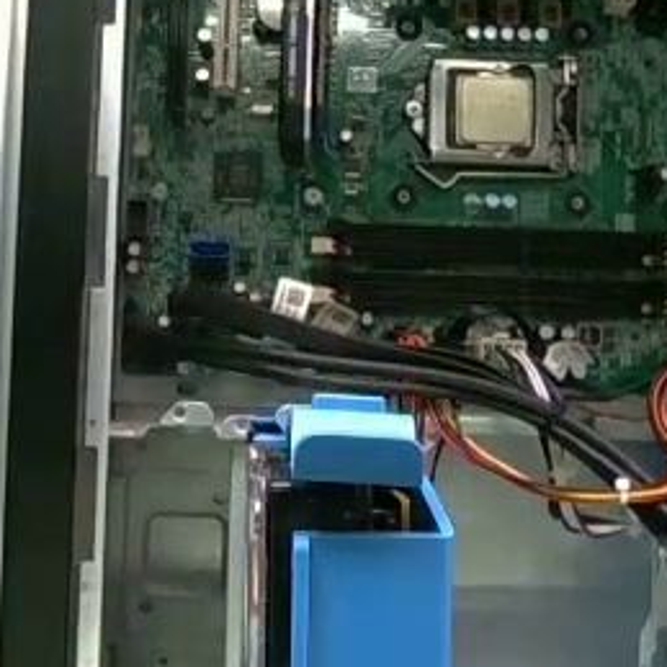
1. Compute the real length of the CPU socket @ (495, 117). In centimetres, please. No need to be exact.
6 cm
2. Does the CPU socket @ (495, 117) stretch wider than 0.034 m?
yes
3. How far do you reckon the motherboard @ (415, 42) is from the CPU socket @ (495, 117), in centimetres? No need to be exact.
5 cm
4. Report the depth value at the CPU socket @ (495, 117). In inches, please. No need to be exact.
17 in
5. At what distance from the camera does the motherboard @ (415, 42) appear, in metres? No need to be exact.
0.44 m
